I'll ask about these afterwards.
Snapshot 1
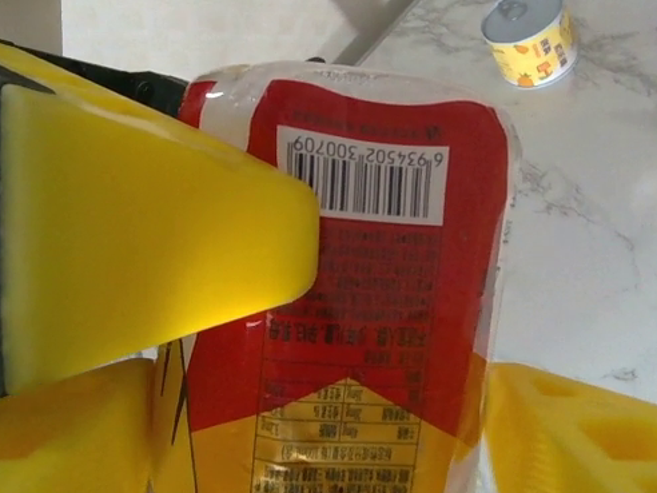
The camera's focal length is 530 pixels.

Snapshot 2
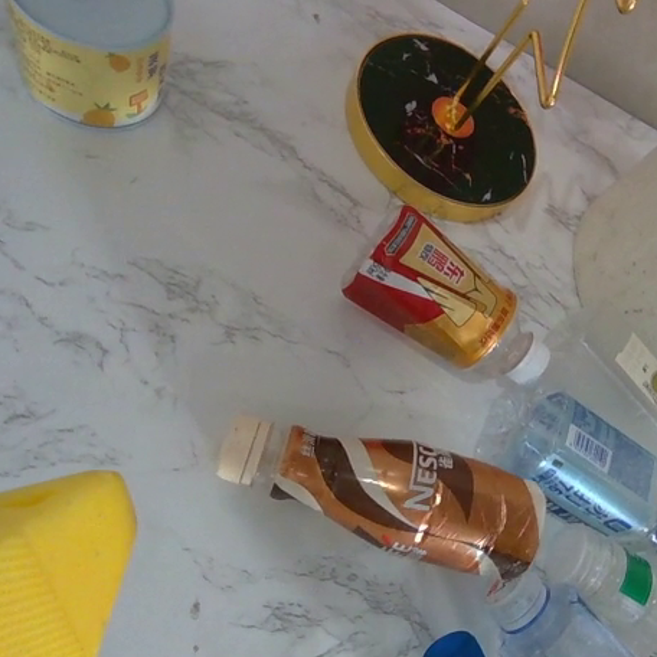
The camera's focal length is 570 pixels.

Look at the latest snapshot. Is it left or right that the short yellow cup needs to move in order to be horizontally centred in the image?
right
